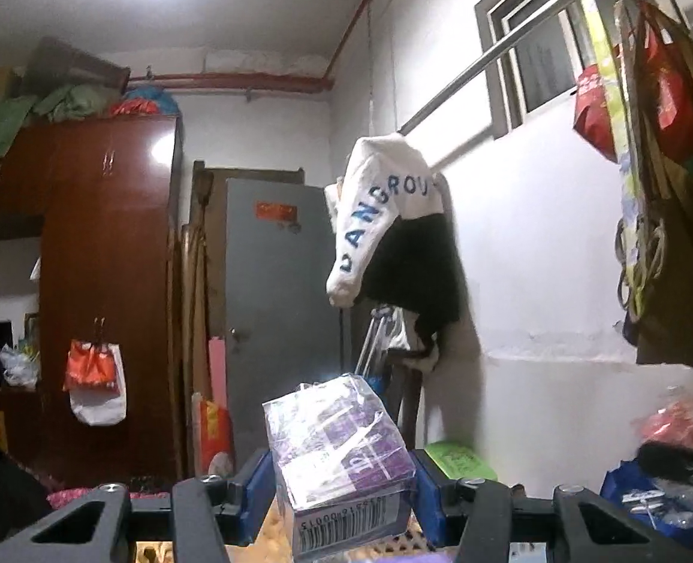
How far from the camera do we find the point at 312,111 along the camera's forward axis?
3.21 metres

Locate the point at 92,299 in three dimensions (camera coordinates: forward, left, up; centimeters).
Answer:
(215.8, 137.5, -5.1)

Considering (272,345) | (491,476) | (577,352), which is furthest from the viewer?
(272,345)

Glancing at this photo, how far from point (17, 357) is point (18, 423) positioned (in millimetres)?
392

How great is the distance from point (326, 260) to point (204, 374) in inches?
41.51

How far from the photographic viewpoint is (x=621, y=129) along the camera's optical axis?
535mm

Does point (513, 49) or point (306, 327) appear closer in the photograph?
point (513, 49)

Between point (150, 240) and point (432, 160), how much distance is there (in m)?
1.53

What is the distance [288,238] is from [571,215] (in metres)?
2.05

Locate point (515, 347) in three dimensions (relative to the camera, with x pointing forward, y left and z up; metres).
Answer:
(1.197, -0.479, -0.176)

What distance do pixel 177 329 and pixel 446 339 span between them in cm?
163.2

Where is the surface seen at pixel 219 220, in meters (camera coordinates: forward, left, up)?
(2.790, 0.806, 0.411)

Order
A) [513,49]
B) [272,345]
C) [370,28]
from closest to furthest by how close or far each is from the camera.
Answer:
[513,49], [370,28], [272,345]

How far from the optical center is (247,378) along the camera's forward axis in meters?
2.65

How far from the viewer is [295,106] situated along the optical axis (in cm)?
318.4

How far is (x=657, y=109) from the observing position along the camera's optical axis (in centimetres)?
56.5

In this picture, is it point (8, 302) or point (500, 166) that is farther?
point (8, 302)

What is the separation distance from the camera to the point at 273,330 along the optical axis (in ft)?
8.98

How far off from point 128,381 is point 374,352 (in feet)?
4.34

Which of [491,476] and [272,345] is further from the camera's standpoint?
[272,345]

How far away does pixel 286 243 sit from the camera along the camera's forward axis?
2.83m

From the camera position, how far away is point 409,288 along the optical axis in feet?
4.70

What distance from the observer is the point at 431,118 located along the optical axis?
67.71 inches
